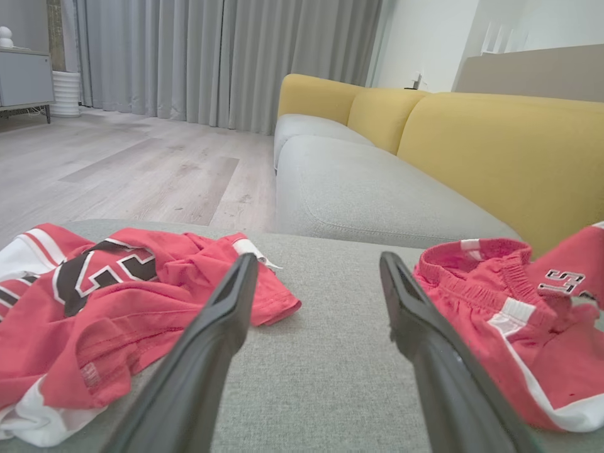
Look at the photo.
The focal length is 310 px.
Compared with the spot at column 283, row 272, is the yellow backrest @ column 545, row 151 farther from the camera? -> yep
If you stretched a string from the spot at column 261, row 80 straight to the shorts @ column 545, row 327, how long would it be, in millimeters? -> That's roughly 3658 millimeters.
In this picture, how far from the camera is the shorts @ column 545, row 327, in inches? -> About 8.0 inches from the camera.
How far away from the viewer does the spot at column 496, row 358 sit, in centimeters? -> 19.5 centimeters or so.
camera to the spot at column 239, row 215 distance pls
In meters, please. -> Maybe 1.385 meters.
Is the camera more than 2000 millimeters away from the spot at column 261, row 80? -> yep
